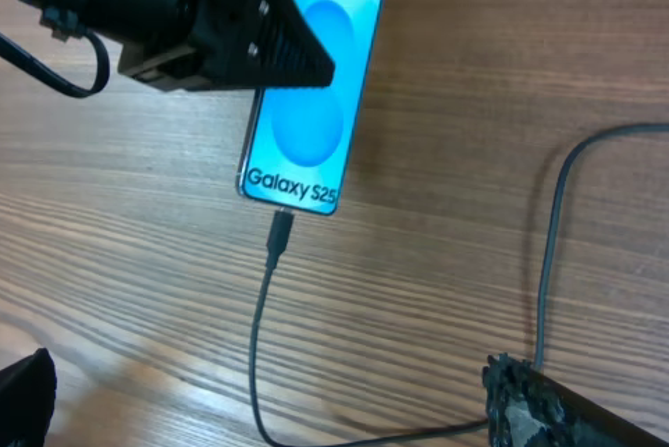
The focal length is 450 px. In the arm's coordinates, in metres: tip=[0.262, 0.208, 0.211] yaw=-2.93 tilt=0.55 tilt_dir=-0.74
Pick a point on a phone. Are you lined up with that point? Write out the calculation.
Phone: pixel (296, 151)
Spot straight below the gripper: (385, 270)
Error right in the image ≈ -0.038 m
Error up in the image ≈ 0.071 m
Image right, in the arm's axes = (cos(yaw), sin(yaw)) = (cos(-2.93), sin(-2.93)) = (-0.978, -0.210)
Image up, in the arm's axes = (-sin(yaw), cos(yaw)) = (0.210, -0.978)
Move = error right × image right + error up × image up = -0.038 × (-0.978, -0.210) + 0.071 × (0.210, -0.978) = (0.052, -0.061) m
Target = tip + move = (0.262, 0.208) + (0.052, -0.061) = (0.314, 0.147) m
Distance to move = √(0.052² + (-0.061)²) = 0.080 m
Lined up (within 0.02 m)? 0.080 ≥ 0.02, so no
